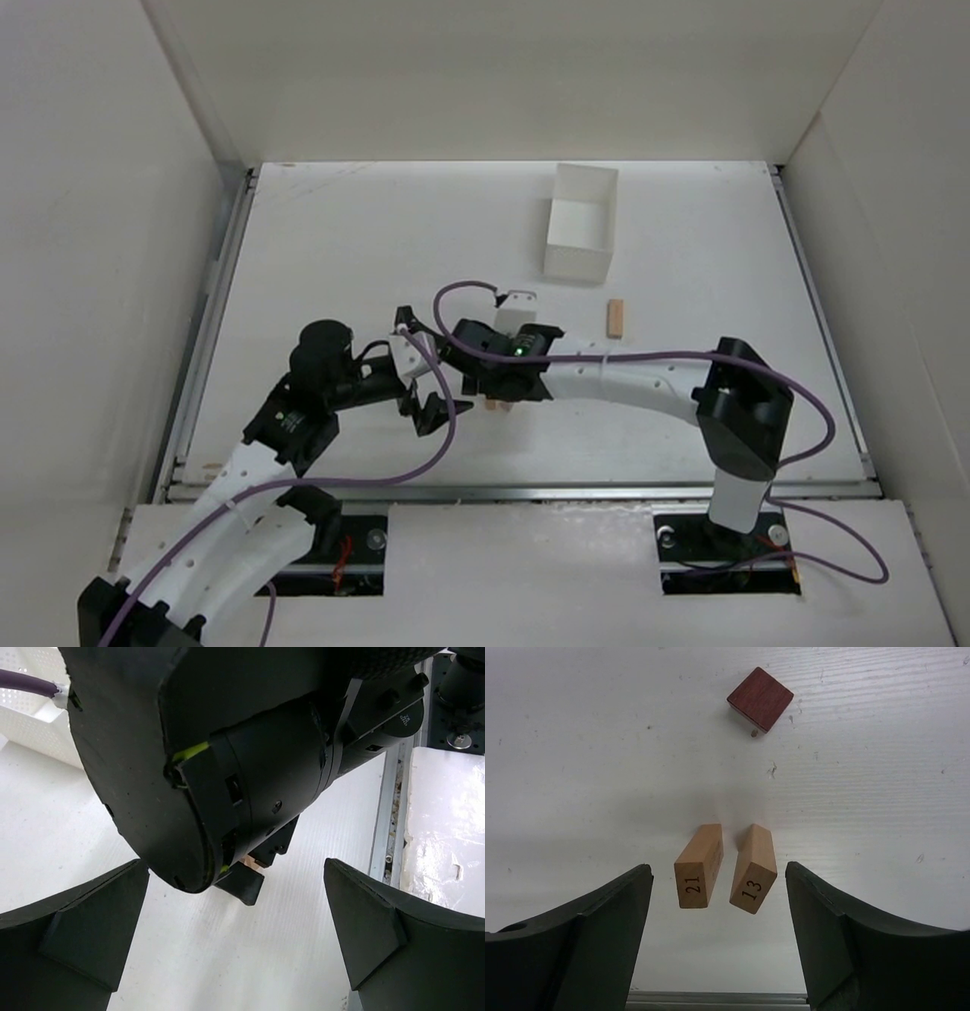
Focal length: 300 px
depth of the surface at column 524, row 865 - 23.6 cm
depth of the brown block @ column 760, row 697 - 17.3 cm
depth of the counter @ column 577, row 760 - 20.9 cm
